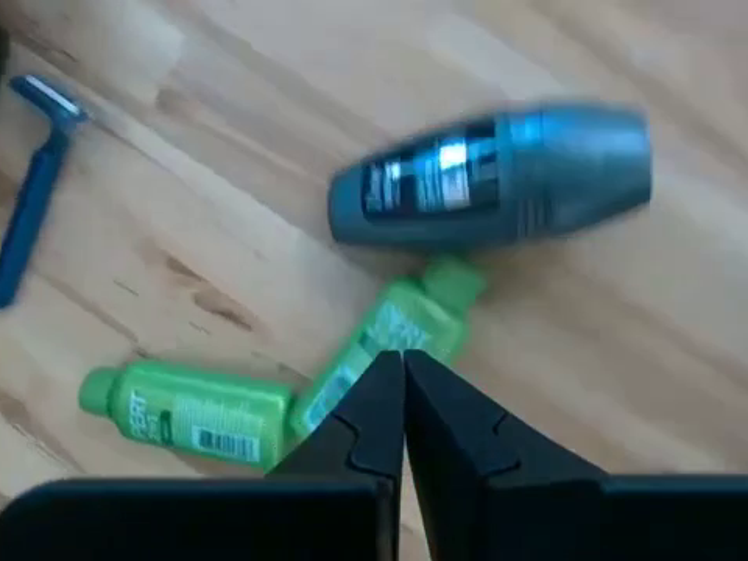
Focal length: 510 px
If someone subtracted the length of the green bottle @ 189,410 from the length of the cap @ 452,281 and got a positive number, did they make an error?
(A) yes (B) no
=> (A)
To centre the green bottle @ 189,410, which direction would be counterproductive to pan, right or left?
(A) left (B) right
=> (B)
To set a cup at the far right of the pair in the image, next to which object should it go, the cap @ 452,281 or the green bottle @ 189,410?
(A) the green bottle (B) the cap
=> (B)
